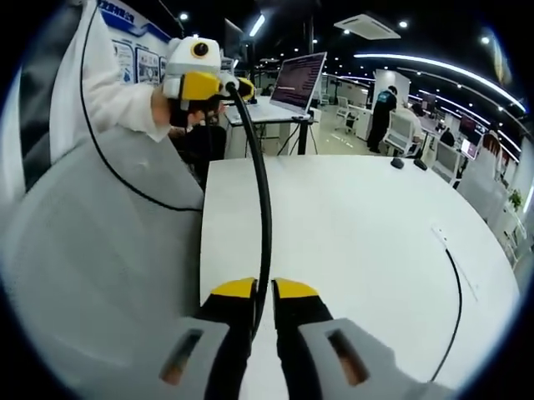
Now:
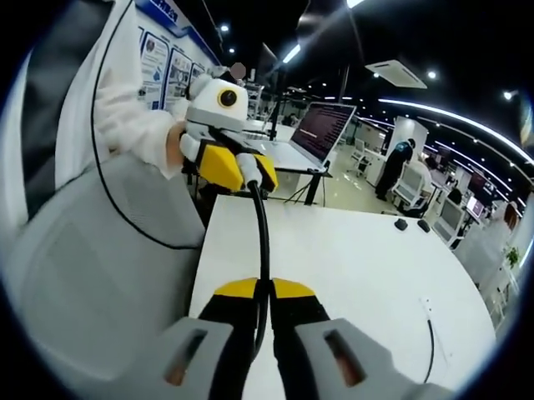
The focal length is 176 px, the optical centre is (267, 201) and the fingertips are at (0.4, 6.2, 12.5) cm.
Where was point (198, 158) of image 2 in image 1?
[180, 91]
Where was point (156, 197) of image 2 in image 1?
[149, 161]
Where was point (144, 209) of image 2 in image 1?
[140, 173]
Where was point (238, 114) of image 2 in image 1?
[211, 62]
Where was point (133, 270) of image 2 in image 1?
[137, 234]
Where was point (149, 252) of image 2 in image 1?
[151, 214]
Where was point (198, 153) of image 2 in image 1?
[179, 87]
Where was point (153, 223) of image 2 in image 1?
[151, 186]
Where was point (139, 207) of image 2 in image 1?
[135, 172]
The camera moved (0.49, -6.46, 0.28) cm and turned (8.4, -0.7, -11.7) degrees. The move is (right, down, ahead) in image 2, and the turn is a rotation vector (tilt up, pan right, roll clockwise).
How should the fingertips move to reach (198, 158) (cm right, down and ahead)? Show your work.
Match in image 1: (180, 91)
Lens distortion: too large to triangulate
Estimated depth ~ 15.0 cm
Right of the camera ~ -6.3 cm
Down from the camera ~ -3.9 cm
Offset = (right, down, depth) - fingertips = (-6.3, -3.9, 15.0) - (0.4, 6.2, 12.5) = (-6.7, -10.1, 2.5) cm
Between the fingers? no
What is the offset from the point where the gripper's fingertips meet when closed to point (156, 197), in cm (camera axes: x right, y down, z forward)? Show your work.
Match in image 1: (149, 161)
Lens distortion: too large to triangulate
Estimated depth ~ 27.0 cm
Right of the camera ~ -19.7 cm
Down from the camera ~ -0.6 cm
Offset = (right, down, depth) - fingertips = (-19.7, -0.6, 27.0) - (0.4, 6.2, 12.5) = (-20.1, -6.8, 14.5) cm
Between the fingers? no
